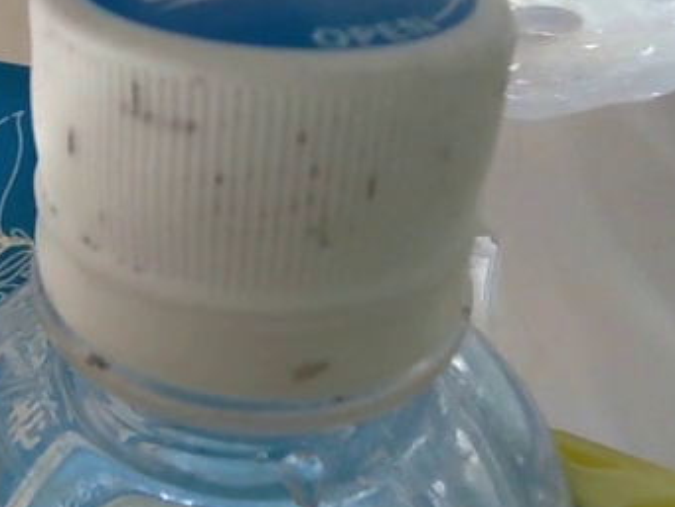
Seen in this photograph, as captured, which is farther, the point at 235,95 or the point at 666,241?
the point at 666,241

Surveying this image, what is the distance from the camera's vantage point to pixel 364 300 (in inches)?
2.61

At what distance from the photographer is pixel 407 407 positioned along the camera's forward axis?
0.254ft

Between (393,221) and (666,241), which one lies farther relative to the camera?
(666,241)

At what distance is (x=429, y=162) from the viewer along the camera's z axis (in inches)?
2.49

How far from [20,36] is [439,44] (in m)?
0.766

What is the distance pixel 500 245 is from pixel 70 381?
58.7cm

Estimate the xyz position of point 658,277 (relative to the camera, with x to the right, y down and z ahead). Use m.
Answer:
(0.185, 0.013, 0.488)

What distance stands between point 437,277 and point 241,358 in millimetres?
19

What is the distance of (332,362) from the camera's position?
68 mm

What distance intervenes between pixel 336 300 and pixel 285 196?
0.011m

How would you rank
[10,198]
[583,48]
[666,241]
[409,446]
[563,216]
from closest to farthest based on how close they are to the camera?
[409,446]
[583,48]
[666,241]
[563,216]
[10,198]

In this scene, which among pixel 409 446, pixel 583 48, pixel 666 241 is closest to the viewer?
pixel 409 446

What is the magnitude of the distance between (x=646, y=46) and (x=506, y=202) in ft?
1.532

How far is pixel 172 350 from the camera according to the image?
64mm

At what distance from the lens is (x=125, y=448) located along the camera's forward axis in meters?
0.068

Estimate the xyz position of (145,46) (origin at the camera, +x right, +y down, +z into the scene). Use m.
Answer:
(-0.014, -0.015, 0.054)

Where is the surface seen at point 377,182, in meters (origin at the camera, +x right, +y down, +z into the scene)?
(0.003, -0.006, 0.061)

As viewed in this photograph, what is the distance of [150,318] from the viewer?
0.063 meters

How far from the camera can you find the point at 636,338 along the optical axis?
500mm

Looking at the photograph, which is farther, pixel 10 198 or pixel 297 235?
pixel 10 198

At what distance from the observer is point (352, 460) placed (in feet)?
0.239

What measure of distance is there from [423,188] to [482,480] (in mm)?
33
